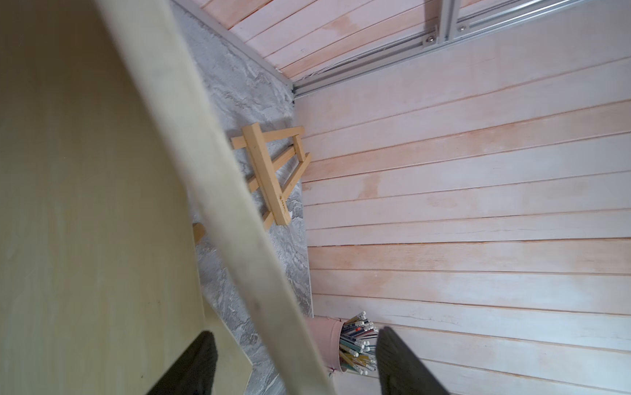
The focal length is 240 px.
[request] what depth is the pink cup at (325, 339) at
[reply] I'd say 51.3 cm.
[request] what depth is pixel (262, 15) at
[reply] I'd say 44.2 cm.
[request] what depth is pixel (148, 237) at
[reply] I'd say 22.3 cm.
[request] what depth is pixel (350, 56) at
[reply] I'd say 63.5 cm.
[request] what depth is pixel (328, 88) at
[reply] I'd say 69.0 cm.
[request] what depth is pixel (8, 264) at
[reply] I'd say 13.8 cm.
